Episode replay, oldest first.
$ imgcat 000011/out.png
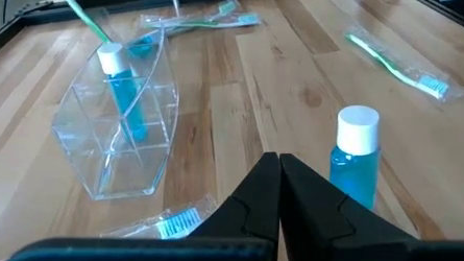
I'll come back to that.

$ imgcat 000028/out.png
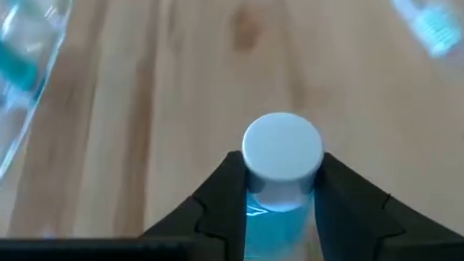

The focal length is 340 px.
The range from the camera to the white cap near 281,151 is 9.5 cm.
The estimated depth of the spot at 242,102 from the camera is 22.8 cm.
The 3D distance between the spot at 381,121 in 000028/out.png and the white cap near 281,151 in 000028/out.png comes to 13.5 cm.
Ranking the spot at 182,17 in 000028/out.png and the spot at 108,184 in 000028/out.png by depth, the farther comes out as the spot at 182,17 in 000028/out.png.
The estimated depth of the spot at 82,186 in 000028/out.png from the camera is 22.7 cm.
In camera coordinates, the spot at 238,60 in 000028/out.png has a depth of 24.2 cm.
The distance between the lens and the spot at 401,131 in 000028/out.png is 20.0 cm.
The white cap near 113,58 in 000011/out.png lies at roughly 30.1 cm from the camera.
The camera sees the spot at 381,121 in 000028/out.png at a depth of 20.4 cm.
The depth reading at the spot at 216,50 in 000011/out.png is 46.8 cm.
